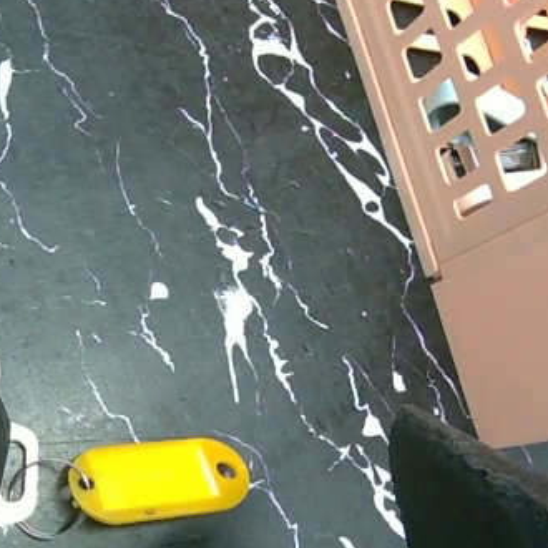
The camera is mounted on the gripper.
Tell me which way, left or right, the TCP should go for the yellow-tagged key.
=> left
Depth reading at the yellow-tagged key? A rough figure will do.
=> approximately 16 cm
